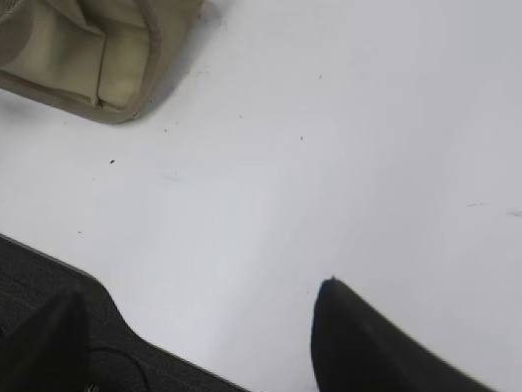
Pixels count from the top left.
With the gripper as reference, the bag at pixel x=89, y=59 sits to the left.
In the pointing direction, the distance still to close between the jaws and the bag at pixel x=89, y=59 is 25 cm.
